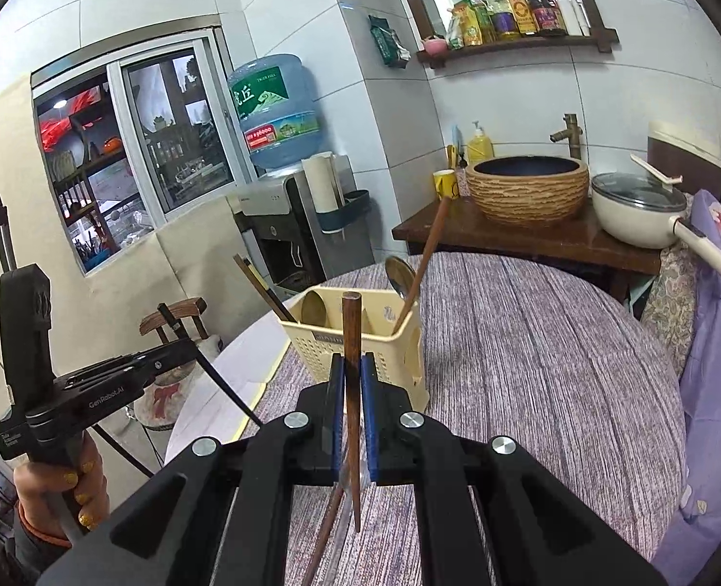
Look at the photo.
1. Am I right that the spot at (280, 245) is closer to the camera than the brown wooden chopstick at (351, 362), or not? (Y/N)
N
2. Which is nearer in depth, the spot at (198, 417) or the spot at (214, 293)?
the spot at (198, 417)
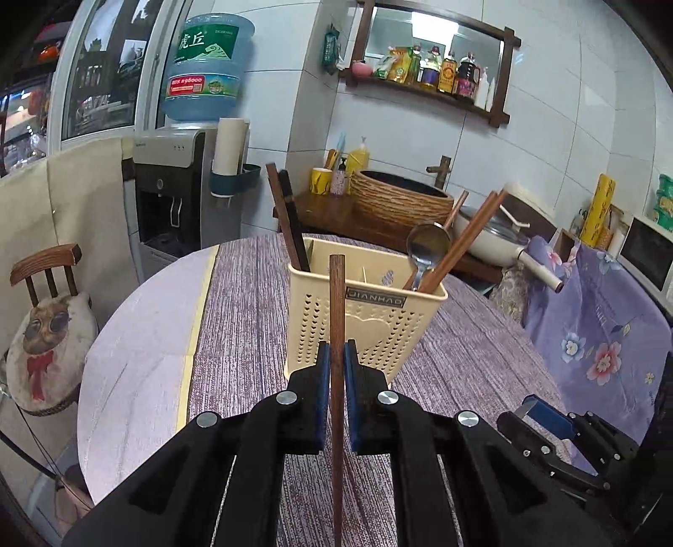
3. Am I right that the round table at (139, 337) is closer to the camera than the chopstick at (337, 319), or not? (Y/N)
N
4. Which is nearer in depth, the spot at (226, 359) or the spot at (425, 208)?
the spot at (226, 359)
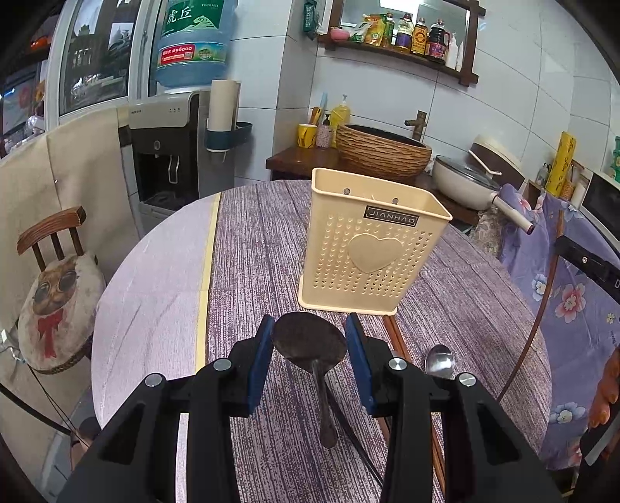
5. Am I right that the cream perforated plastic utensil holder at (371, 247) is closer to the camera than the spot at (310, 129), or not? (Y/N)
Y
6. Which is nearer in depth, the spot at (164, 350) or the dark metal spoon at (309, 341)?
the dark metal spoon at (309, 341)
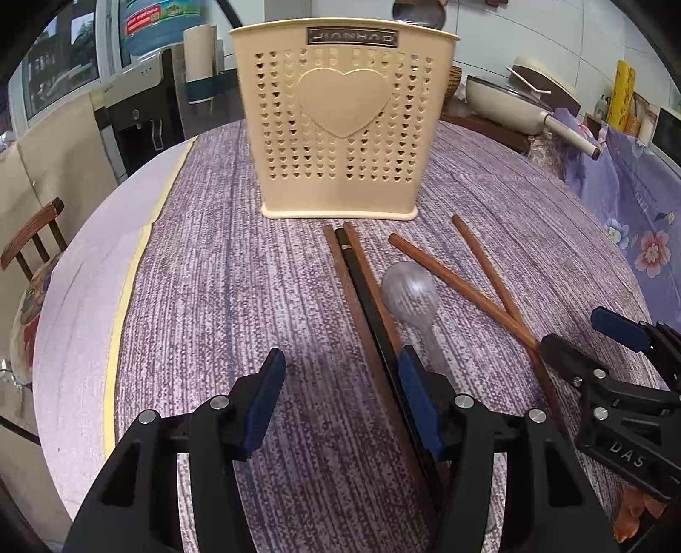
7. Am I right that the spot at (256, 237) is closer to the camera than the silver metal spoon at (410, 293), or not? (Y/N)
N
